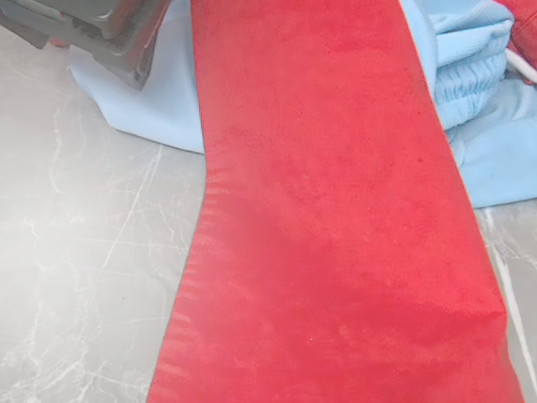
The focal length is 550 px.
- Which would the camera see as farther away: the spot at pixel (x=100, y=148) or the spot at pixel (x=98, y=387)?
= spot at pixel (x=100, y=148)
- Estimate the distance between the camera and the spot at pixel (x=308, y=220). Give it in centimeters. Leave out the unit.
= 30.2
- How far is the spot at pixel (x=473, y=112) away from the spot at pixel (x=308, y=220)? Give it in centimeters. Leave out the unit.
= 14.8
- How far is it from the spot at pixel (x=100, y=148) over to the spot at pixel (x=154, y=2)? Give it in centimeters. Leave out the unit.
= 10.8
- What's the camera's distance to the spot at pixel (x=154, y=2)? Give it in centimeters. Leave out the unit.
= 29.0
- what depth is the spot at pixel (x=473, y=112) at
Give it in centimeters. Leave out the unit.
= 37.4
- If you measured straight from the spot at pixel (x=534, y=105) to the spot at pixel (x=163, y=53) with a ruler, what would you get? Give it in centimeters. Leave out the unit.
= 26.2
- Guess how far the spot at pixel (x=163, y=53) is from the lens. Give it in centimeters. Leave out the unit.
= 36.7
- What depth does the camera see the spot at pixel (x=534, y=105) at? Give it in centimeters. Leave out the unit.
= 40.9
